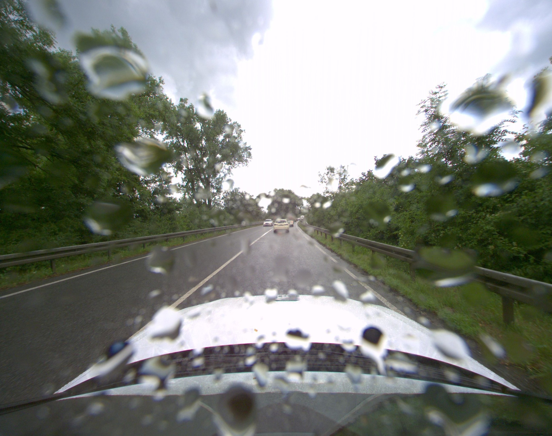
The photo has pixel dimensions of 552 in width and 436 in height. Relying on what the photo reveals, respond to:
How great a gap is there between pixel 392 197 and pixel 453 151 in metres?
7.53

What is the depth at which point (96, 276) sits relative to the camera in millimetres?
5655

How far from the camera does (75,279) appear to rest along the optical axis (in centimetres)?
541

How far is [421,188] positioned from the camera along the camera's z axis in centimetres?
627

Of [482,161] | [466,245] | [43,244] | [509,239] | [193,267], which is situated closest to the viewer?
[509,239]

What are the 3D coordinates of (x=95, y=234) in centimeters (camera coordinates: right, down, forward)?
(-916, 88, 1029)

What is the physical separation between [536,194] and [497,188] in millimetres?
1476

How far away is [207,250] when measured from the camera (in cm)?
1036

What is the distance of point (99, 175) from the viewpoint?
9.83m

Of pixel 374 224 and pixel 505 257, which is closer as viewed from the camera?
pixel 505 257

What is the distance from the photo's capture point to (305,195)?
56.0 m

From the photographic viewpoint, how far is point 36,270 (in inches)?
256

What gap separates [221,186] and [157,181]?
87.5 ft

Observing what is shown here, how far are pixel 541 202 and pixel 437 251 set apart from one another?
2365 mm

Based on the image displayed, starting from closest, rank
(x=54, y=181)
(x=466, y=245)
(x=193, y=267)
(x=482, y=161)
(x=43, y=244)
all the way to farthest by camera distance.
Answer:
1. (x=482, y=161)
2. (x=466, y=245)
3. (x=193, y=267)
4. (x=43, y=244)
5. (x=54, y=181)

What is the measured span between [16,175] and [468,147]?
18270 millimetres

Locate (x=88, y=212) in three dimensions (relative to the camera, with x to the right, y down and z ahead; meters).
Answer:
(-11.18, -0.23, 12.09)

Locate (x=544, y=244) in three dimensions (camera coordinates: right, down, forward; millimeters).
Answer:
(4897, 501, 3821)

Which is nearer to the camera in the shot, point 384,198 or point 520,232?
point 520,232

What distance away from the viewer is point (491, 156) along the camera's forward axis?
5.77m

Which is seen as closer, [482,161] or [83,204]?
[482,161]

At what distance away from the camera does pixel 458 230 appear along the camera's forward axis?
5.27 m

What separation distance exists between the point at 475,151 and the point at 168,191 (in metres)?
20.5
